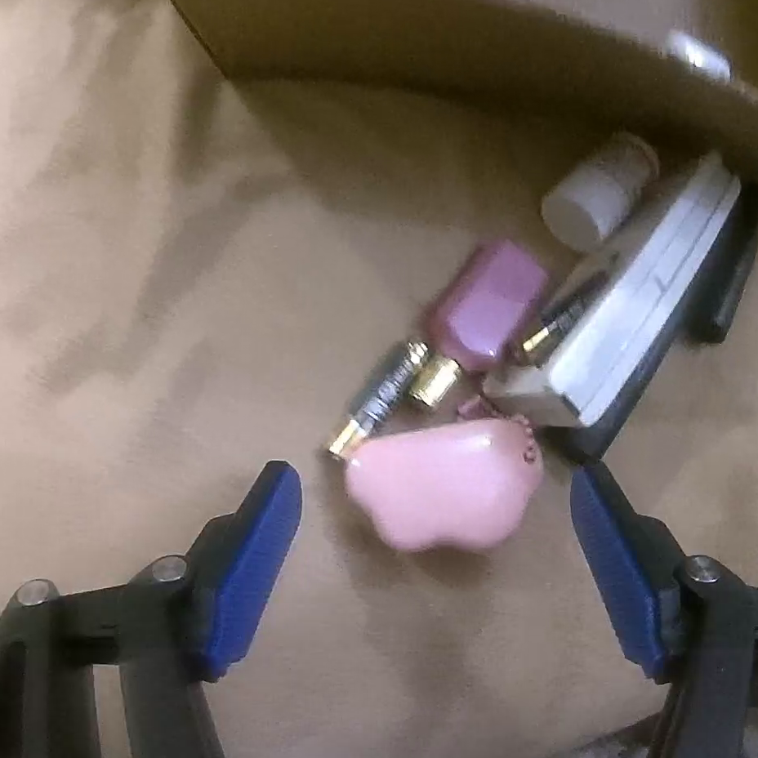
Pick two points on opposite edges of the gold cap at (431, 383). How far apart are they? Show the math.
Physical size ≈ 1.6 cm
Opposite edges: (417, 401), (452, 359)
Size in pixels = √((452 - 417)² + (401 - 359)²) = 55 px
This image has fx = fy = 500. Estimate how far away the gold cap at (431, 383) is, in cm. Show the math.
Depth = focal length · physical size / size in pixels = 500 · 1.6 / 55 = 14.5 cm
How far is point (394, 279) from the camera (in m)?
0.16
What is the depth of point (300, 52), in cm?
13.6
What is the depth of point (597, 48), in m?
0.11
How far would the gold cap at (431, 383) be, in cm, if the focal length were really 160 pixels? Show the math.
Depth = focal length · physical size / size in pixels = 160 · 1.6 / 55 = 4.7 cm
